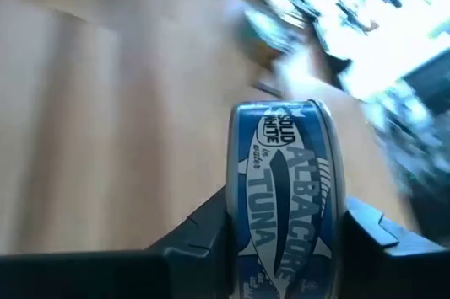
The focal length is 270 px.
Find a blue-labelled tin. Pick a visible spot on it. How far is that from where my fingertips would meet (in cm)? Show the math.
Where the fingertips would meet: at (281, 194), depth ≈ 10.9 cm
Blue-labelled tin: at (286, 200), depth ≈ 7.8 cm
Ahead = object depth - fingertip depth = 7.8 - 10.9 = -3.1 cm
Right of the fingertips ≈ -0.2 cm
Down from the fingertips ≈ -0.3 cm
Straight-line distance = √(ahead² + right² + down²) = √((-3.1)² + (-0.2)² + (-0.3)²) = 3.1 cm
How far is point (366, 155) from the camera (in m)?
0.371
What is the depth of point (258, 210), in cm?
7.8
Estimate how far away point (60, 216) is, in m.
0.161
